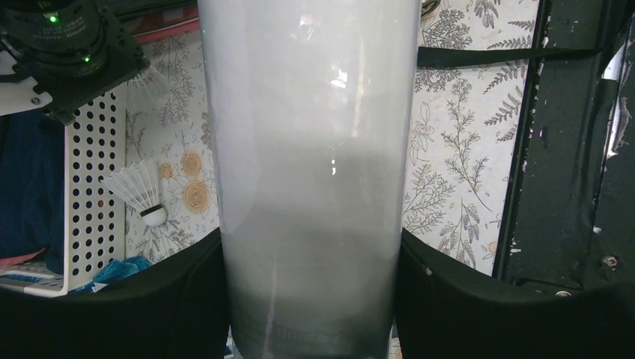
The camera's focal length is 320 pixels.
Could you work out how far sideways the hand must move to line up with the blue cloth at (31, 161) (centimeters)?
35.2 cm to the left
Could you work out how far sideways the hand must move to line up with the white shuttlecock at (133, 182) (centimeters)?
21.1 cm to the left
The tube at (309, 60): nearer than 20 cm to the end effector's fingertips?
Yes
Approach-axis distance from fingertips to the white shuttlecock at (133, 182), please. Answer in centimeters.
15.5 cm
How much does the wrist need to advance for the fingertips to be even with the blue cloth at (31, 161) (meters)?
0.191 m
